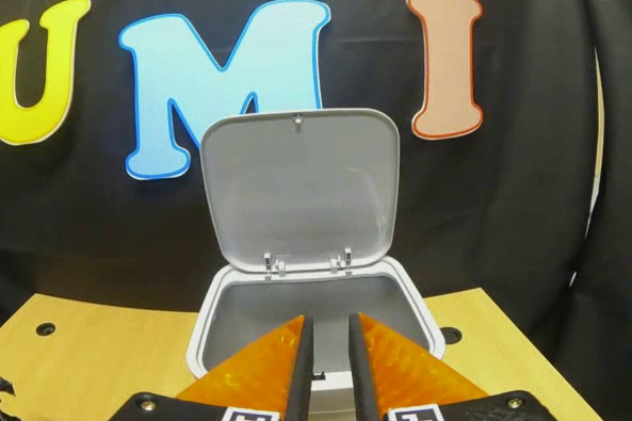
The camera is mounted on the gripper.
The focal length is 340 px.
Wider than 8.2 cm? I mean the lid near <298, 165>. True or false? True
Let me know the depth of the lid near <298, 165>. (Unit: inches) 12.5 in
